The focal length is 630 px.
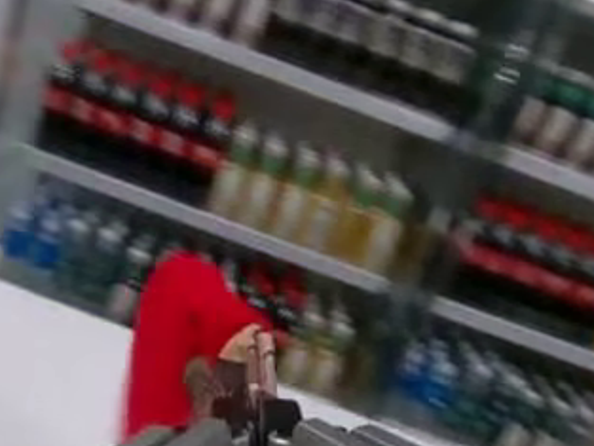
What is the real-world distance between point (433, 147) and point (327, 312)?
46.1cm

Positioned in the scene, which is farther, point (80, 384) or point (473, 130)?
point (473, 130)

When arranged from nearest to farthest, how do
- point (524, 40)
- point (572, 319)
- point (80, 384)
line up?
1. point (80, 384)
2. point (524, 40)
3. point (572, 319)

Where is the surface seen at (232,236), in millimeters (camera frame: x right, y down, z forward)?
(-146, 30, 1386)

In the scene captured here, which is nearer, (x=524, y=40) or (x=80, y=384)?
(x=80, y=384)

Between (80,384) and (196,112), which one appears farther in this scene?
(196,112)

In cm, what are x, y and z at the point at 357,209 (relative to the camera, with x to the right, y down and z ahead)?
(13.0, -2.8, 143.1)

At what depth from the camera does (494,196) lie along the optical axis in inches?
62.20

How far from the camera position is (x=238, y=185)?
1.389m

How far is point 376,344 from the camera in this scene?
4.548ft

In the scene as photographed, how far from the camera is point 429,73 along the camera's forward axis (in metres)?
1.391

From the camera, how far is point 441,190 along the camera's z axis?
1354 millimetres

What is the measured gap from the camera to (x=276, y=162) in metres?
1.391

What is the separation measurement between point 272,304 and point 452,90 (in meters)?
0.612

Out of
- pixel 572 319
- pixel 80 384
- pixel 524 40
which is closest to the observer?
pixel 80 384

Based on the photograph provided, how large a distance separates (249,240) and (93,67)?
20.11 inches

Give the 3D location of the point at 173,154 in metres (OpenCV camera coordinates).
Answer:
(-0.272, -0.149, 1.360)

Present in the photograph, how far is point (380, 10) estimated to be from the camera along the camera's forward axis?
137.3 centimetres

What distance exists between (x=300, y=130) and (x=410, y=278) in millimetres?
526

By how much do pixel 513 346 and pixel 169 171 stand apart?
3.407ft

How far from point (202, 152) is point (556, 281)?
2.773 feet

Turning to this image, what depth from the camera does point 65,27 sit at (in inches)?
53.41

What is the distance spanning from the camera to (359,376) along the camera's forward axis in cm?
142.3
